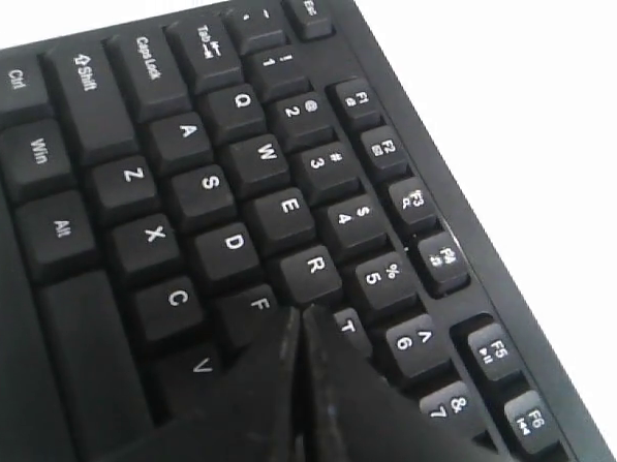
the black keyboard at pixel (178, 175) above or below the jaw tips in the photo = Above.
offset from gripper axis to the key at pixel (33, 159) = 2.8in to the left, 1.7in up.
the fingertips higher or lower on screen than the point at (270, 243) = Lower.
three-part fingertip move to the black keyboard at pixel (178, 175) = 1.3in to the left, 1.5in up, 1.6in forward.
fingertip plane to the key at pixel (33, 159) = 1.4in.
